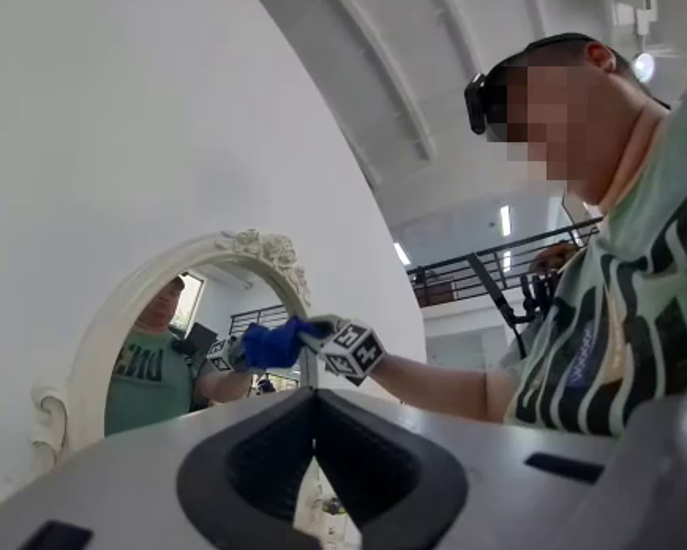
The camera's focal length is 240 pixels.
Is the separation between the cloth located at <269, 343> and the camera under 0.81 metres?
yes
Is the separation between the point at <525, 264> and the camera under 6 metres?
yes
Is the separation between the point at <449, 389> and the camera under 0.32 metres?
no
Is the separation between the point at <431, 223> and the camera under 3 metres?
no
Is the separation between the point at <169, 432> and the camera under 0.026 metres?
no
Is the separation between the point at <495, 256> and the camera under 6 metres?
yes
